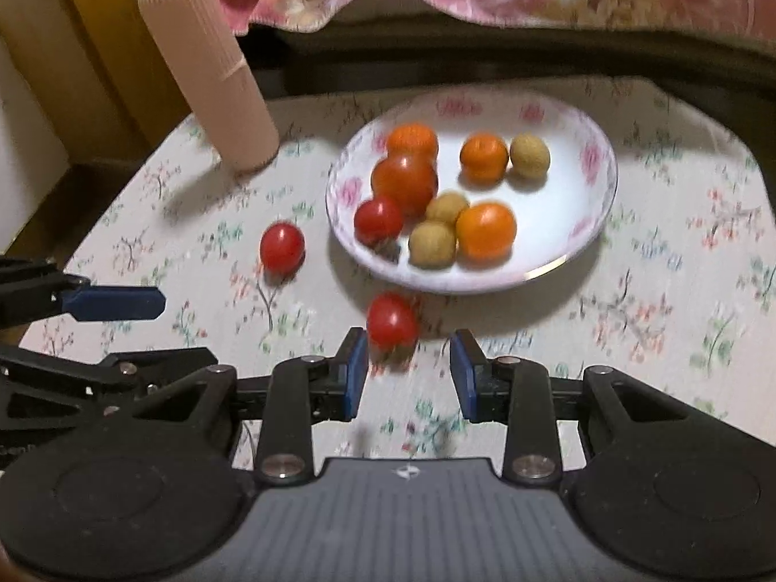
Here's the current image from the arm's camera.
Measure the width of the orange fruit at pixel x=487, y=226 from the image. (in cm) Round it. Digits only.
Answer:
3
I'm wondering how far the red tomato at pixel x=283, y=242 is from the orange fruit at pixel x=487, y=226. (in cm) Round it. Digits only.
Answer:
13
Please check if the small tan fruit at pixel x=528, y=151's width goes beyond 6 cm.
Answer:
No.
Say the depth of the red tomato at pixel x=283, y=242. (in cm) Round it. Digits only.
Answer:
26
